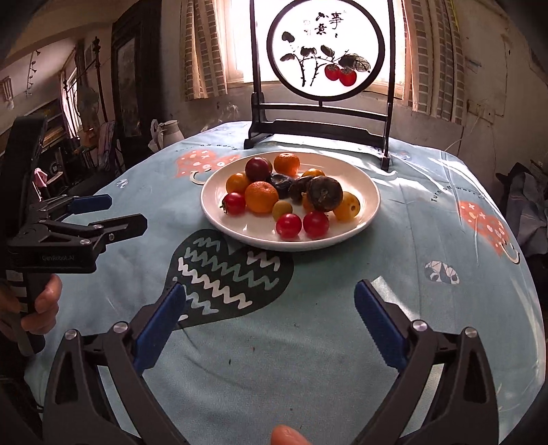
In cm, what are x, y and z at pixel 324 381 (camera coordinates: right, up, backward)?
(4.0, -12.1, -12.5)

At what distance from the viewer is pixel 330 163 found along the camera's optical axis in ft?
1.201

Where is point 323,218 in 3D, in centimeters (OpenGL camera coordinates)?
(5.7, 0.6, -23.1)

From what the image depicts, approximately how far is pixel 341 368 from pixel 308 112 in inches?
45.61

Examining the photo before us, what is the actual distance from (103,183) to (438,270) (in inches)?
83.23

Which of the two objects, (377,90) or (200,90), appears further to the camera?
(200,90)

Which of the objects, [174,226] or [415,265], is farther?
[174,226]

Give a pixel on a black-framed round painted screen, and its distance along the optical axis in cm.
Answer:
[325, 68], 38.6 cm

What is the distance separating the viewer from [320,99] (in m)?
0.442

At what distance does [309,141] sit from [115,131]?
1856 millimetres

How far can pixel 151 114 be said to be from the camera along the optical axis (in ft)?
4.138

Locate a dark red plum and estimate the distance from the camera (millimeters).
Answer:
[257, 168], 307 millimeters

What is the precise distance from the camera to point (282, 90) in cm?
101.0

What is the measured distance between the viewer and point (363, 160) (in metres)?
0.429

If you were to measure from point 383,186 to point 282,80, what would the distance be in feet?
1.223

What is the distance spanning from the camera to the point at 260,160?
312mm

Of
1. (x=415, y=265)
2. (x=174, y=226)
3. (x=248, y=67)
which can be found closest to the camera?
(x=415, y=265)

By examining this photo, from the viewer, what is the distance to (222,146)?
0.532 meters

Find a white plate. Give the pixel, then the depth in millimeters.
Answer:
(363,192), 299 millimeters

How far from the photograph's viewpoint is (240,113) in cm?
118.2

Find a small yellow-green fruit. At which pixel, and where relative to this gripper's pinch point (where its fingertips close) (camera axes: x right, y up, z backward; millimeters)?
[282, 208], offset (12, 55, -130)
